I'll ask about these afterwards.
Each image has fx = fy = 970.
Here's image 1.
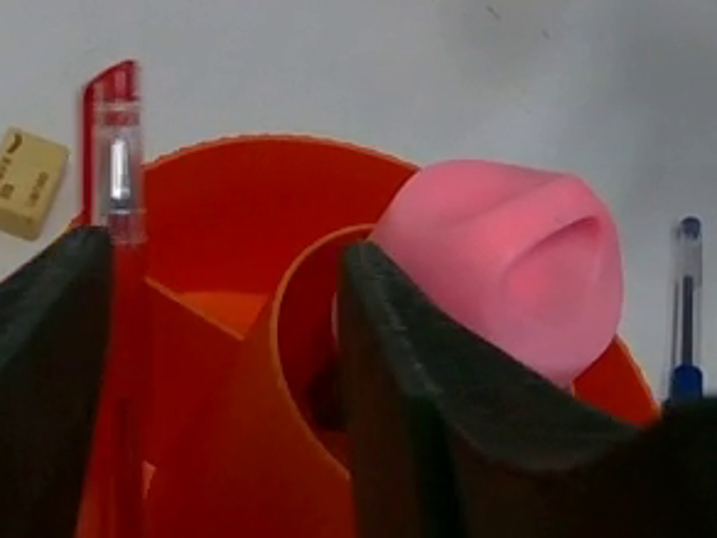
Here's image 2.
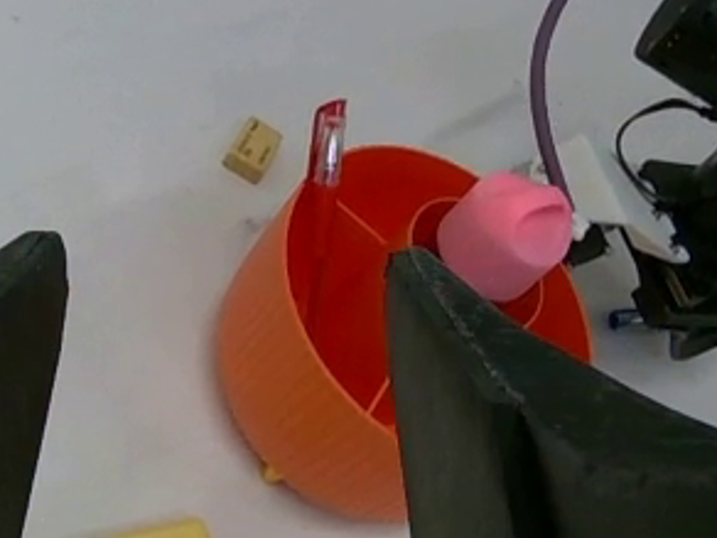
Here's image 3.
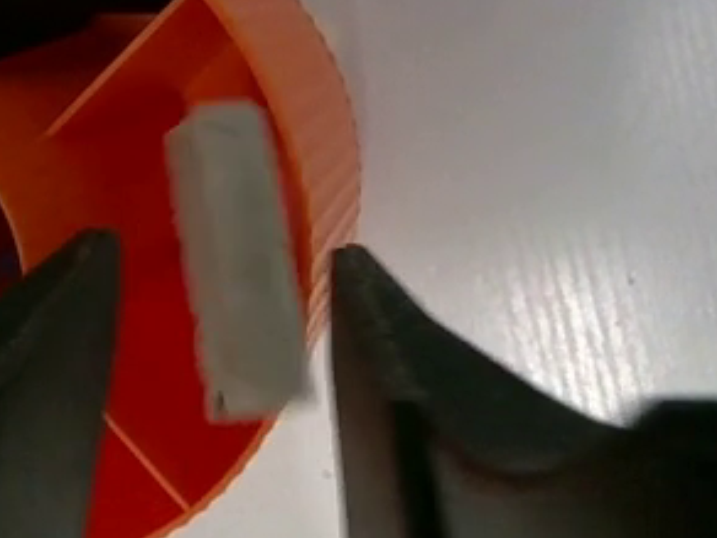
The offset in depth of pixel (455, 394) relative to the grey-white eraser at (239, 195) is -0.061 m.
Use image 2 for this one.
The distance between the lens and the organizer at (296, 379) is 0.373 m.
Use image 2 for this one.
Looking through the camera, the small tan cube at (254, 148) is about 0.511 m away.
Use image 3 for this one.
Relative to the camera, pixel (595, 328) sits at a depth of 0.269 m.
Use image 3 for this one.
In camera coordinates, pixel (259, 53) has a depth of 0.172 m.
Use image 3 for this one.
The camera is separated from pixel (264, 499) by 0.301 m.
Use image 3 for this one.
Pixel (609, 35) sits 0.246 m from the camera.
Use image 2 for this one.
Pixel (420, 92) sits 0.624 m from the camera.
